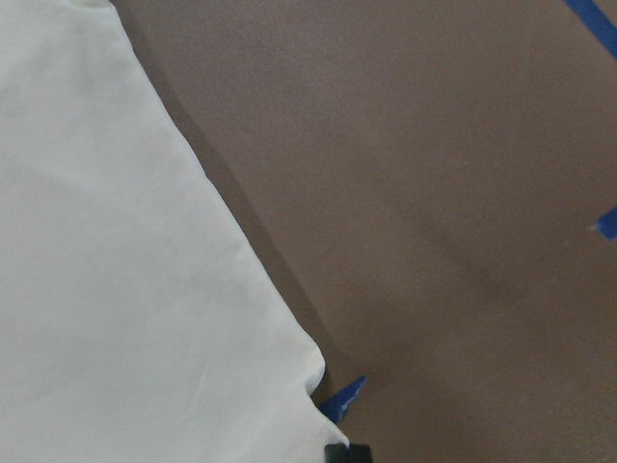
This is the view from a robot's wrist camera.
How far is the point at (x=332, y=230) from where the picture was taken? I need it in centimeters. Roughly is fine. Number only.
20

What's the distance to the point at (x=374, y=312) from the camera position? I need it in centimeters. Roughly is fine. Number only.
19

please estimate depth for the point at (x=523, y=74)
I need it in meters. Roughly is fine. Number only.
0.20

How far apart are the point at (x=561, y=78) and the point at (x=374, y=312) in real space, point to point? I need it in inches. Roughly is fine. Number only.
5

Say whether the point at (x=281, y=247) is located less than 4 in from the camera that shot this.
no

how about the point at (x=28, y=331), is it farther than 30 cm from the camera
no

